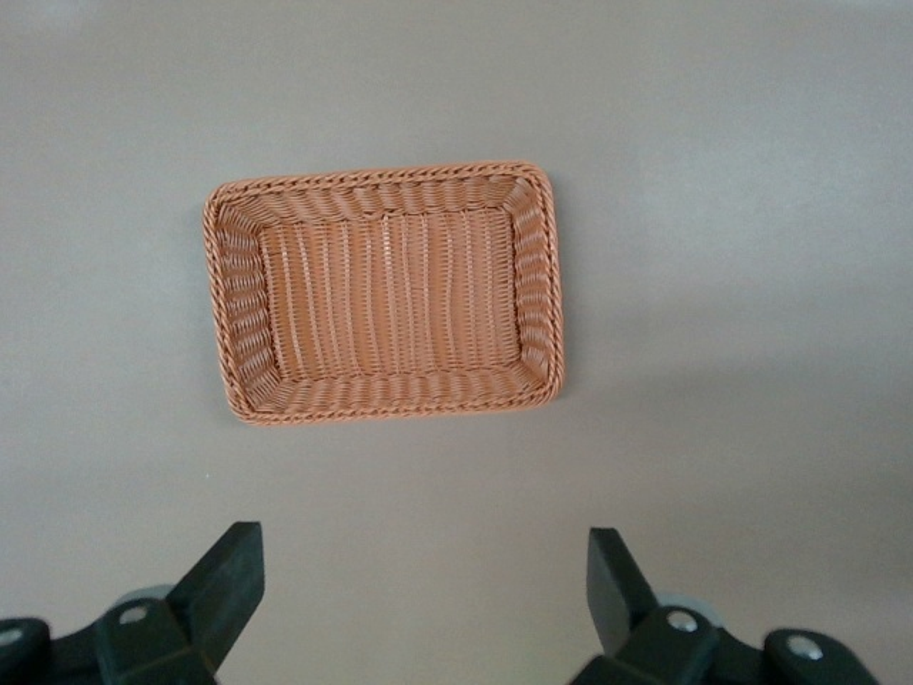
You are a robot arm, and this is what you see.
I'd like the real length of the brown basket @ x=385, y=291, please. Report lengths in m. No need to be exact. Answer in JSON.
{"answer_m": 0.34}

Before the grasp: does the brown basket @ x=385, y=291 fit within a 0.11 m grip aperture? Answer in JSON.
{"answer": false}

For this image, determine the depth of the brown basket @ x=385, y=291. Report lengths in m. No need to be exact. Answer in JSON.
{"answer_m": 0.60}

